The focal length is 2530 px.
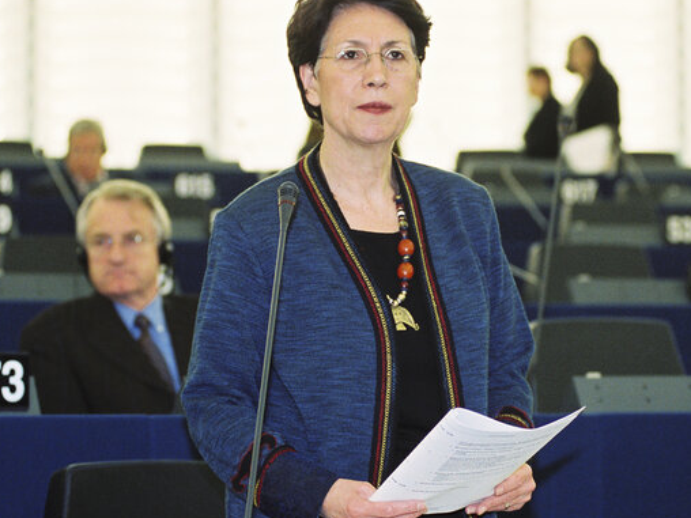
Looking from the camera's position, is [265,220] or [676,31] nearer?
[265,220]

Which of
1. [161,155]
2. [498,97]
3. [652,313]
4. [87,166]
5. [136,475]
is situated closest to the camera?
[136,475]

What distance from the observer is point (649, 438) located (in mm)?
5333

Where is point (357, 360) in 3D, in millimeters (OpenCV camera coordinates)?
(14, 126, 3139)

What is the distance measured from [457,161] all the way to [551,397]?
1025 centimetres

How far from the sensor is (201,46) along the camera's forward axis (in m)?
20.0

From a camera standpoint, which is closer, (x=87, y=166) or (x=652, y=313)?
(x=652, y=313)

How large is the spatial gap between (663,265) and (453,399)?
793cm

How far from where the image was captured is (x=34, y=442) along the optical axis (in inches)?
204

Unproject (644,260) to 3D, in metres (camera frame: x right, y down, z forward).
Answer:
(1.15, 0.01, 9.74)

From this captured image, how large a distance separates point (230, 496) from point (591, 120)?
13144mm

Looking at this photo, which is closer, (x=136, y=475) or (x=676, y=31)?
(x=136, y=475)

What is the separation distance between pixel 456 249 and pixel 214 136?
54.7 ft

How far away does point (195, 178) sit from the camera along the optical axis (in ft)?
46.9

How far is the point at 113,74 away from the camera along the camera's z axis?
1977 centimetres

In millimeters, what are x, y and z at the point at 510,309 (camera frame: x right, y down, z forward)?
(225, 68, 3440)

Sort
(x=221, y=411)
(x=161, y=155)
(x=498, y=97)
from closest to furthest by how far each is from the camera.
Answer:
1. (x=221, y=411)
2. (x=161, y=155)
3. (x=498, y=97)

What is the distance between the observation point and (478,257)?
3397 millimetres

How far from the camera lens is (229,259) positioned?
3216 mm

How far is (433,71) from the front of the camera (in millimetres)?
20424

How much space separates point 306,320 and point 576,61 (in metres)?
13.0

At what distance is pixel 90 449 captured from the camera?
5237 millimetres

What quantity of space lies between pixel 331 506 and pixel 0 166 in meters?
12.3
